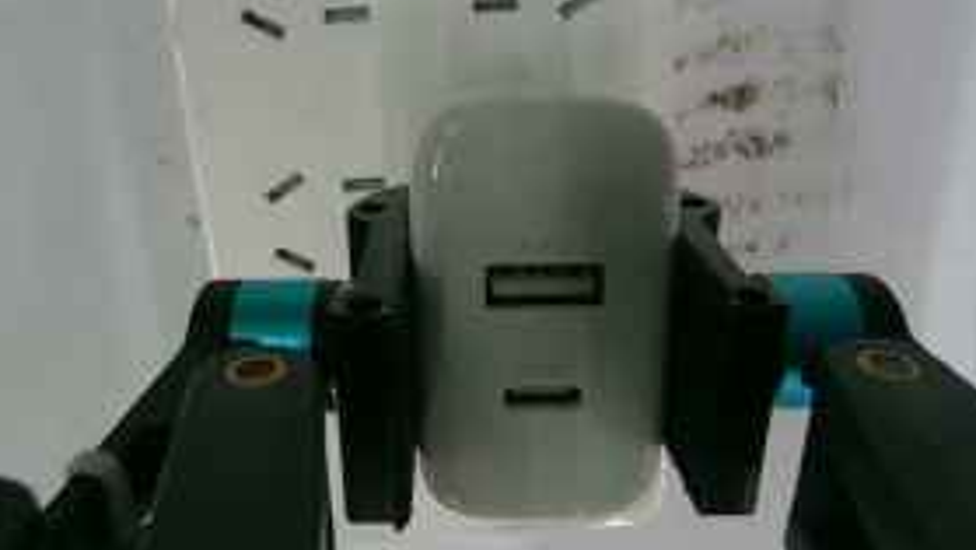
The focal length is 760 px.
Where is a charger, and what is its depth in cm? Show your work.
Location: (540, 173)
Opposite edges: (543, 99), (543, 516)
Apparent size = 516 - 99 = 417 px
True size ~ 5.3 cm
Distance from the camera = focal length * true size / apparent size = 760 * 5.3 / 417 = 9.7 cm
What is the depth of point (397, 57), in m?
0.131
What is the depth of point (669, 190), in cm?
9.1
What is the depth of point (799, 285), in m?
0.092
